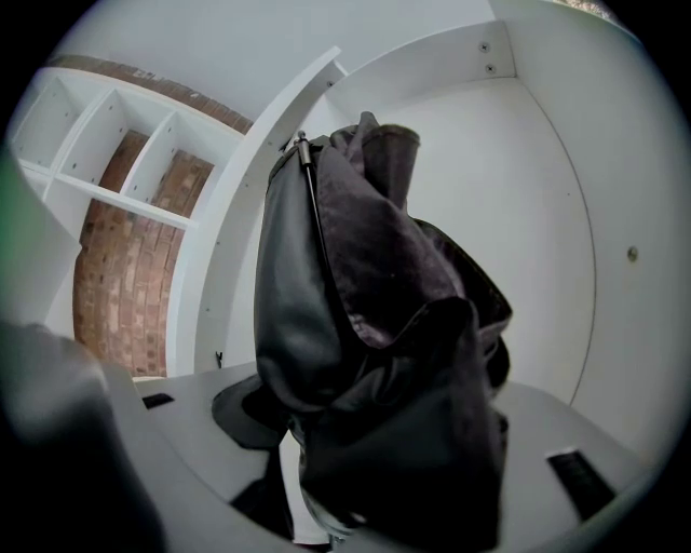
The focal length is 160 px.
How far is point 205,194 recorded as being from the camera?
46.1 centimetres

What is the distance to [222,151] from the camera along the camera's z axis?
0.38m

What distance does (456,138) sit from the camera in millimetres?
176
